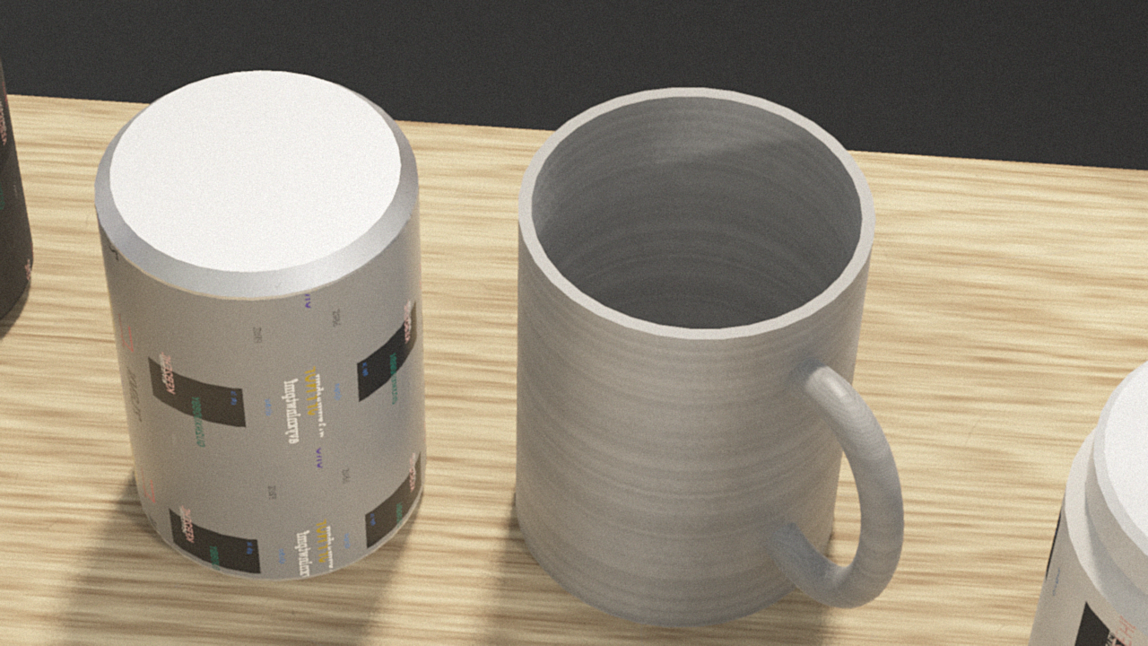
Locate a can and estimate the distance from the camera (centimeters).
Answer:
(267, 320), 60.9 centimeters

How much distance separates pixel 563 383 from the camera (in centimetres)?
62.9

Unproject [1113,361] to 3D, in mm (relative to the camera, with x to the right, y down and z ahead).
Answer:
(146, 10, 739)

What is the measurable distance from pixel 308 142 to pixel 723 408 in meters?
0.114

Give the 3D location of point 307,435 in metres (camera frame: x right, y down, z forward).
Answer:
(-0.062, 0.026, 0.640)

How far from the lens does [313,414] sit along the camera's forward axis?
635mm

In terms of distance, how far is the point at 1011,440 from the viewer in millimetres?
719

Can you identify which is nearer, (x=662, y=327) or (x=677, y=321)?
(x=662, y=327)

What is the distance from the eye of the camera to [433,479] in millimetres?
706

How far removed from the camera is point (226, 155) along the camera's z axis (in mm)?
627

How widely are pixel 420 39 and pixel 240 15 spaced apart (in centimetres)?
11.8

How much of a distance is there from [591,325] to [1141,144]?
1.159 meters

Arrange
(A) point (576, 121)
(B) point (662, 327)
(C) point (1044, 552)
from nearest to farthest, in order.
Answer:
(B) point (662, 327)
(A) point (576, 121)
(C) point (1044, 552)

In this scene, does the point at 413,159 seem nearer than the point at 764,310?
Yes

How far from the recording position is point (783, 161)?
0.657 metres

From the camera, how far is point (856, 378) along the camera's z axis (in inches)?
28.85

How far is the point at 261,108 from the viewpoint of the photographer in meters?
0.639

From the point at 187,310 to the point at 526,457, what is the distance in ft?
0.332
